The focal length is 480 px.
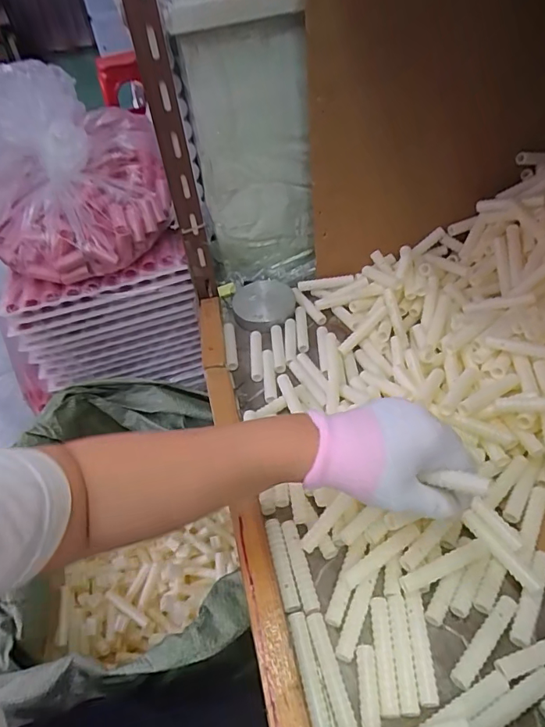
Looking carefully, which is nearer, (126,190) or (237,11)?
(237,11)

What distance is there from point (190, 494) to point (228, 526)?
1.760ft

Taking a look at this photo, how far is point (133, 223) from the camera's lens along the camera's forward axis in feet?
2.234

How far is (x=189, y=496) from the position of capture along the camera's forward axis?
13.65 inches

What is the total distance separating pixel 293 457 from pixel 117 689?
336 millimetres

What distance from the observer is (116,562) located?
2.476 ft

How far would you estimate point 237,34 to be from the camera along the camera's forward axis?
20.17 inches

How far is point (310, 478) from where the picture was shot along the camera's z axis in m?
0.321

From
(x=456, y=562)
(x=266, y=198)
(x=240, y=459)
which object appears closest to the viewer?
(x=240, y=459)

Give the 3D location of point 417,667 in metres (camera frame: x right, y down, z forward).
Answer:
(0.108, 0.228, 0.355)

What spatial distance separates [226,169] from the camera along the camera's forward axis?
635mm

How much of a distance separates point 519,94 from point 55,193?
64.4cm

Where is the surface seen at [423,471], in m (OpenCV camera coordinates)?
(0.108, 0.077, 0.340)

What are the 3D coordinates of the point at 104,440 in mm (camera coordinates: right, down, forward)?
(-130, 59, 367)

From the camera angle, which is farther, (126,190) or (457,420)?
(126,190)

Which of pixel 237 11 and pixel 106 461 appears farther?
pixel 237 11

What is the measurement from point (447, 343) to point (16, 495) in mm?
438

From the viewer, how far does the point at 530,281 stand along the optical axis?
0.545 meters

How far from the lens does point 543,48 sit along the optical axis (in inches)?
22.47

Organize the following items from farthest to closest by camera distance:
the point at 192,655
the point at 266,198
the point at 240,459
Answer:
the point at 266,198 > the point at 192,655 > the point at 240,459

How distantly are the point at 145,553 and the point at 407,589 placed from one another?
1.732 feet

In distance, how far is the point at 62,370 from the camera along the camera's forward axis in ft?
2.558

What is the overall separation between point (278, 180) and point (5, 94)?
377 millimetres
